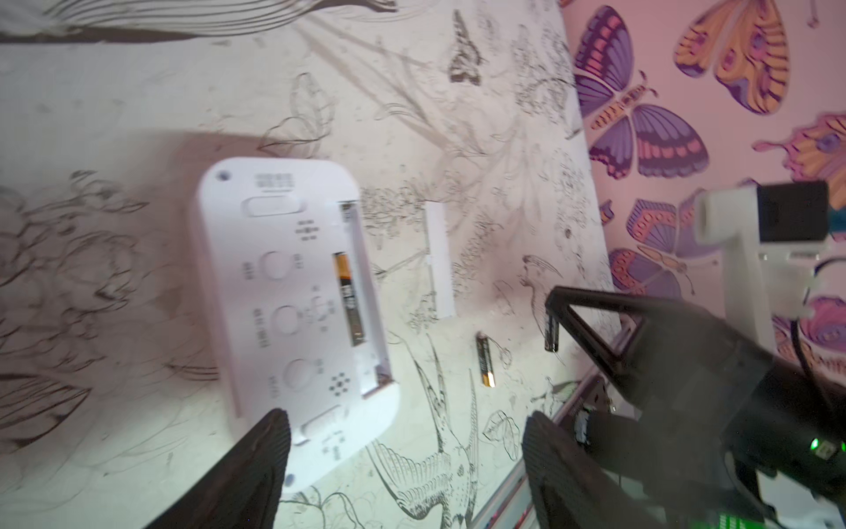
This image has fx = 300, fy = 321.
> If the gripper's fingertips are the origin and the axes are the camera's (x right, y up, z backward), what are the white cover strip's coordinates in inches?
1.1, 1.9, -6.4
